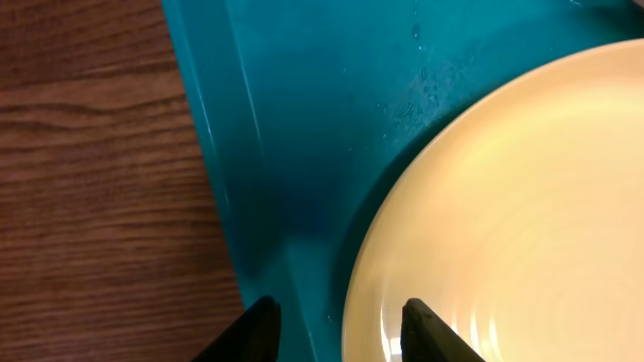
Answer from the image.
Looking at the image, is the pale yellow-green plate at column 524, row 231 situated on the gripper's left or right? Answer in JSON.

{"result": "right"}

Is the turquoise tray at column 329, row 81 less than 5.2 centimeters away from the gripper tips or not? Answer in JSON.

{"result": false}

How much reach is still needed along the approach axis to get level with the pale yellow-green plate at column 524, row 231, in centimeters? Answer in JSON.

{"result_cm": 3.2}

